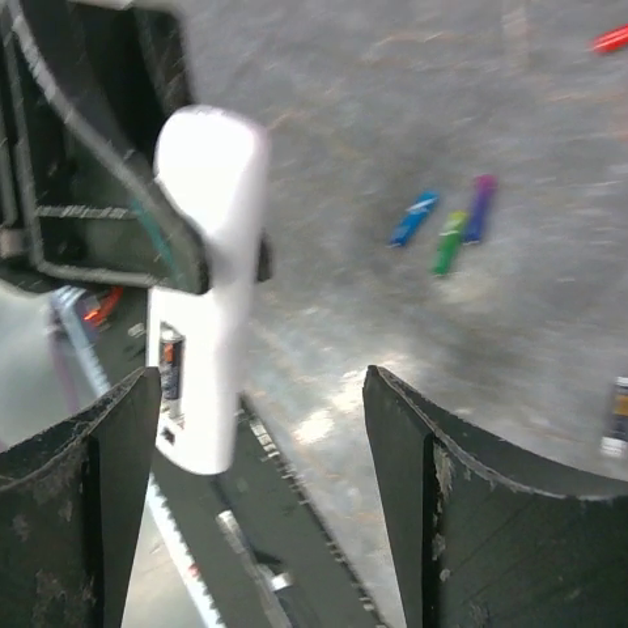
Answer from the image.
In the left-right direction, the dark grey battery seen at <172, 340> is displaced from the claw by 3.4 centimeters left.
Distance from the claw tips to the blue battery seen at <424, 203> is estimated at 23.3 centimeters.
